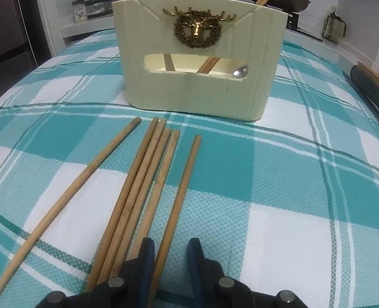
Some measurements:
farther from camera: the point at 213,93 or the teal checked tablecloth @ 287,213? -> The point at 213,93.
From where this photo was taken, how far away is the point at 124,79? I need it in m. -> 0.200 m.
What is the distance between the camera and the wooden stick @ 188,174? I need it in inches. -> 6.1 in.
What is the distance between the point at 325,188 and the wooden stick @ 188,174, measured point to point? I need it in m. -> 0.131 m.
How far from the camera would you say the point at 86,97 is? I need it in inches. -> 9.6 in.
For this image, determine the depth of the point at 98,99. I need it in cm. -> 24.0 cm.
